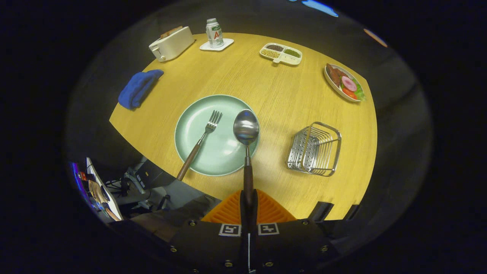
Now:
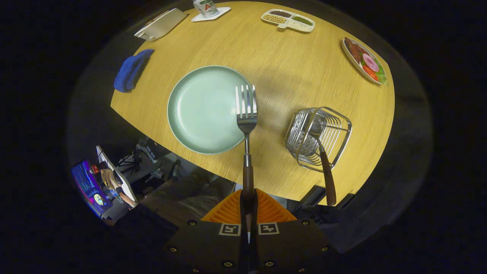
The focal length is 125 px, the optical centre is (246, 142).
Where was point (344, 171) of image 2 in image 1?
[344, 183]
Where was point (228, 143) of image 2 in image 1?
[231, 166]
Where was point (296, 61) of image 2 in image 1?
[288, 94]
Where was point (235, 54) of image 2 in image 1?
[239, 88]
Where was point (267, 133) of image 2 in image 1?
[269, 158]
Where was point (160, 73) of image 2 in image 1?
[168, 97]
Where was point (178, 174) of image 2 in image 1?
[167, 207]
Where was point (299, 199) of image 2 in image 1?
[306, 216]
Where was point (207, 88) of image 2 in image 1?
[214, 115]
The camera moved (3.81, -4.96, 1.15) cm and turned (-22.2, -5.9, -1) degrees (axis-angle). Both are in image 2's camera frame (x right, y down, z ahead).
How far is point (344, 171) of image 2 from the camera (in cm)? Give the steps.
Match in image 1: (344, 183)
Lens distortion: too large to triangulate
Depth by eye ≈ 25.4 cm
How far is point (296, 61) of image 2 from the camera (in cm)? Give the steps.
Match in image 1: (288, 94)
Lens distortion: too large to triangulate
Depth by eye ≈ 20.9 cm
